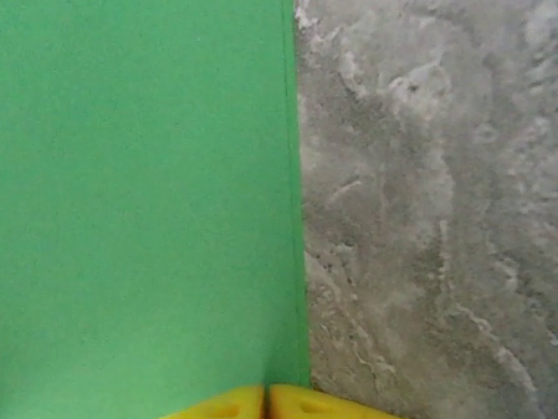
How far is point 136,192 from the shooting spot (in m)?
0.09

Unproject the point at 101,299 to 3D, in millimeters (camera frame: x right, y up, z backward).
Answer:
(-37, -19, -100)

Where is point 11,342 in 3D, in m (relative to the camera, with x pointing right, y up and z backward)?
(-0.066, -0.033, -0.116)

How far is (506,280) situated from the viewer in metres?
0.06

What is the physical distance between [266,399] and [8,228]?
6.8 centimetres

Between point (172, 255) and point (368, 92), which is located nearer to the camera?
point (368, 92)

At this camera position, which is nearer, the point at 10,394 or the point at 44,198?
the point at 44,198

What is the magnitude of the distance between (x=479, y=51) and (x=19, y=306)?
109mm

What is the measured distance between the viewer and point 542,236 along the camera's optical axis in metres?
0.06

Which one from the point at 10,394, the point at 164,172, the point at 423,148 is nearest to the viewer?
the point at 423,148

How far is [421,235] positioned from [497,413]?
2.7cm

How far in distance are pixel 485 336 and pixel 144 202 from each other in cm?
5.9

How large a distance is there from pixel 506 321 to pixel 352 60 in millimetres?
39

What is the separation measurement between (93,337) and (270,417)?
45 millimetres

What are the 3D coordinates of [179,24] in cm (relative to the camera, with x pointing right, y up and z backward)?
(-1.5, 2.8, -7.3)

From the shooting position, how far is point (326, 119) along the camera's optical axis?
0.225 feet

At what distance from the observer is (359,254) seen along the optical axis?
0.235 feet

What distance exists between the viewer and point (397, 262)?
0.07 metres

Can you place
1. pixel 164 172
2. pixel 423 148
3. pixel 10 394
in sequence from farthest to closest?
pixel 10 394, pixel 164 172, pixel 423 148

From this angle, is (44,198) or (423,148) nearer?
(423,148)

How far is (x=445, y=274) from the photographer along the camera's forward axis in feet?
0.21

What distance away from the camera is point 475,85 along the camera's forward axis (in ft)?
0.18

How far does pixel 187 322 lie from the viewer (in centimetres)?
9.2
